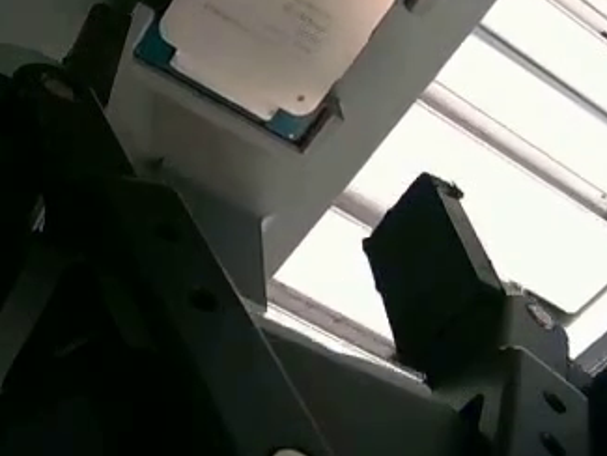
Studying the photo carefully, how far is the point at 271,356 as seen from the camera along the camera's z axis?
0.08 m

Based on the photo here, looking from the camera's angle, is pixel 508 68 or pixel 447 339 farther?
pixel 508 68

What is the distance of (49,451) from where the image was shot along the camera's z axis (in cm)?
6.5

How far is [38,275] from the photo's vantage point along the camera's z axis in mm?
94

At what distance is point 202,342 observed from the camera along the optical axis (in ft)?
0.24

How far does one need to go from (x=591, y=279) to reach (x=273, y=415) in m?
0.20

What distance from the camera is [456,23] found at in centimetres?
18.4

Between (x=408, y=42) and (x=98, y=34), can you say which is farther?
(x=408, y=42)

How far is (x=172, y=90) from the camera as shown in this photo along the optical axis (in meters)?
0.17

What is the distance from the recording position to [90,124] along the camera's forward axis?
4.02 inches

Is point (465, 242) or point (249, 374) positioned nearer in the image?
point (249, 374)

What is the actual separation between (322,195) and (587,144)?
76 mm

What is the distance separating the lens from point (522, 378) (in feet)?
0.33

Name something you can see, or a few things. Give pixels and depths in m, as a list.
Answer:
- cpu (279, 2): 0.161 m

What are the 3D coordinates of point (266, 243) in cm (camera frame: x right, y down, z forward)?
(-1.1, 0.4, 21.6)

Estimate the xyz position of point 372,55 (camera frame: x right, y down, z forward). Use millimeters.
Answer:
(17, -43, 185)

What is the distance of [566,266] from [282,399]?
18.6cm
